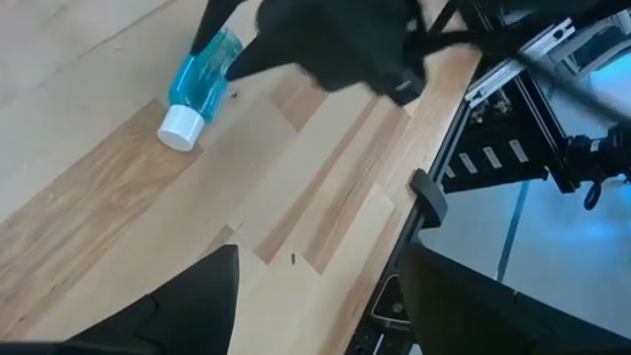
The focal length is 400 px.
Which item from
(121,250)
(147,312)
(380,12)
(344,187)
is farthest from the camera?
(344,187)

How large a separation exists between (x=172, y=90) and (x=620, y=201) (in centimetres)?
491.5

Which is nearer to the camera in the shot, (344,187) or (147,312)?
(147,312)

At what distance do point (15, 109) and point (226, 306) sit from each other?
18.4cm

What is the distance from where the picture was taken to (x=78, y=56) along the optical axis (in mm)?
220

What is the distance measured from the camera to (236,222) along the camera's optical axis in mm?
267

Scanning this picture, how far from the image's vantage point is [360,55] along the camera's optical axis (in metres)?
0.148

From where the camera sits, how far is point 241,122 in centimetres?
28.6

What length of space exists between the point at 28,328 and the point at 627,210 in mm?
5134

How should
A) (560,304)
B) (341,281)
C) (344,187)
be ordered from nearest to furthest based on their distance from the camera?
1. (341,281)
2. (344,187)
3. (560,304)

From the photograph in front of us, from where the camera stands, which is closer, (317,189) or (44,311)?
(44,311)

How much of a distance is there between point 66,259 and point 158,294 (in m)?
0.161

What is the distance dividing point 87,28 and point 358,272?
264 millimetres

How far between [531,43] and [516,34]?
0.118ft

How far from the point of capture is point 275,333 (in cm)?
26.9

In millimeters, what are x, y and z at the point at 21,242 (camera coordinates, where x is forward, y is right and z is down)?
(184, -146, 32)

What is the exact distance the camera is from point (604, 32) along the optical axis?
202.3 centimetres

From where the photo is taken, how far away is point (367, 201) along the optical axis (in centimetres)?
36.1

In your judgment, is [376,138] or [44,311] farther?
[376,138]

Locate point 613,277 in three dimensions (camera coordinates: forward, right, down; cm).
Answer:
(349.7, 252.6, 85.5)

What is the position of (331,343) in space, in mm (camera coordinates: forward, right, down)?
(300, 12, 127)

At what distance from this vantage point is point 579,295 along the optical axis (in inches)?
116.05

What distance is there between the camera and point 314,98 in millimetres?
341
